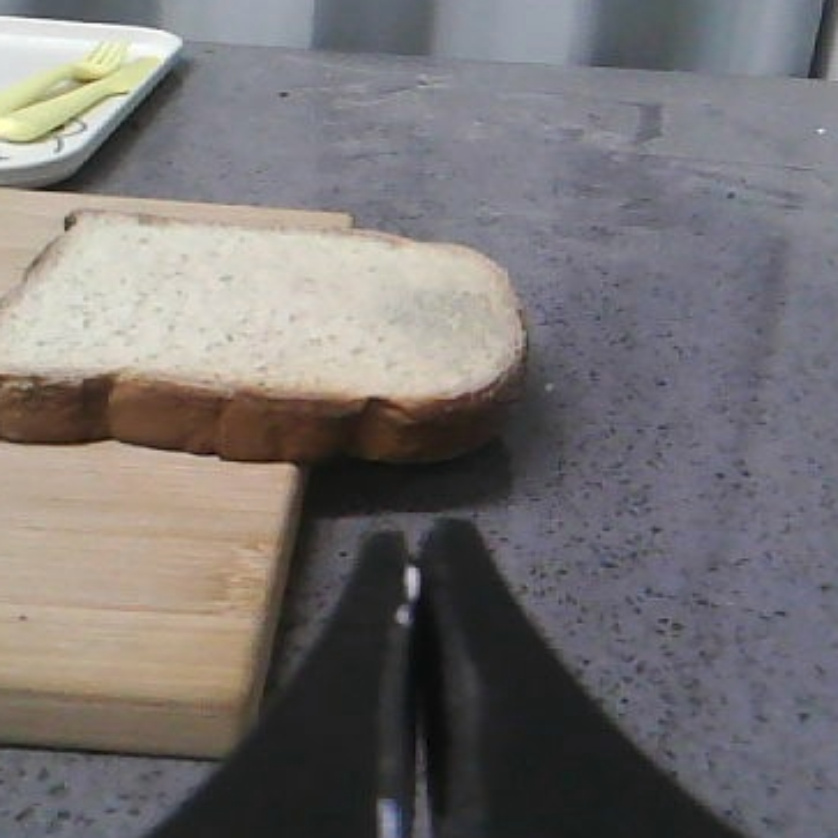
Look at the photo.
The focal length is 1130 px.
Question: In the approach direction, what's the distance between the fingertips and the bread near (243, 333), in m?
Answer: 0.165 m

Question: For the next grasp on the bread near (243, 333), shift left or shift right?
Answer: left

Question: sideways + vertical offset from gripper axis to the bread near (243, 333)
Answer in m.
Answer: 0.046 m to the left and 0.036 m down

